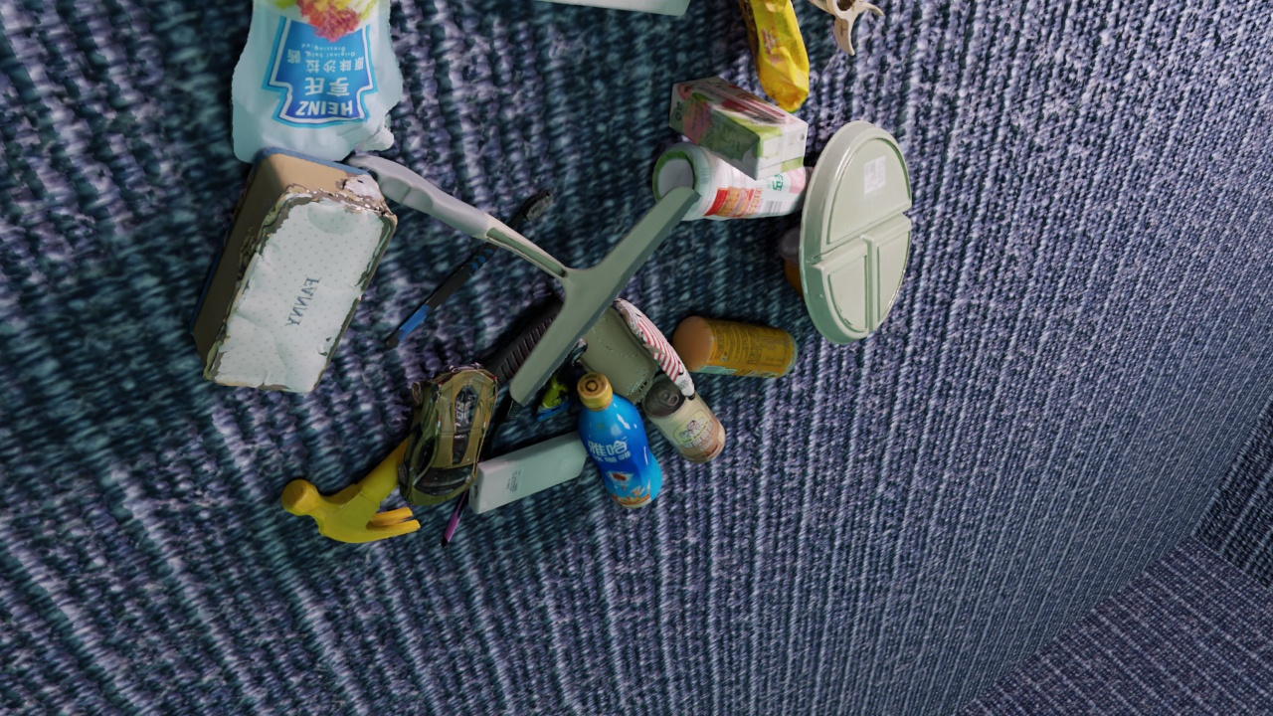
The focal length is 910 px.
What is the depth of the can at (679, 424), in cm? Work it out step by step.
Opposite edges: (652, 384), (718, 454)
Real span across the line of sight: about 10.5 cm
Span in pixels = sqrt((718 - 652)^2 + (454 - 384)^2) = 96 px
Distance = focal length * real span / span in pixels = 910 * 10.5 / 96 = 99.5 cm
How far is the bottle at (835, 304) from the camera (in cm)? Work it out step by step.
Opposite edges: (847, 242), (847, 342)
Real span across the line of sight: about 11.0 cm
Span in pixels = 342 - 242 = 100 px
Distance = focal length * real span / span in pixels = 910 * 11.0 / 100 = 100.1 cm
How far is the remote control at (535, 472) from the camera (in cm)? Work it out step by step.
Opposite edges: (470, 492), (585, 450)
Real span across the line of sight: about 12.4 cm
Span in pixels = sqrt((585 - 470)^2 + (492 - 450)^2) = 122 px
Distance = focal length * real span / span in pixels = 910 * 12.4 / 122 = 92.5 cm
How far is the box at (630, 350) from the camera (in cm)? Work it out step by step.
Opposite edges: (599, 319), (692, 396)
Real span across the line of sight: about 11.8 cm
Span in pixels = sqrt((692 - 599)^2 + (396 - 319)^2) = 121 px
Distance = focal length * real span / span in pixels = 910 * 11.8 / 121 = 88.7 cm
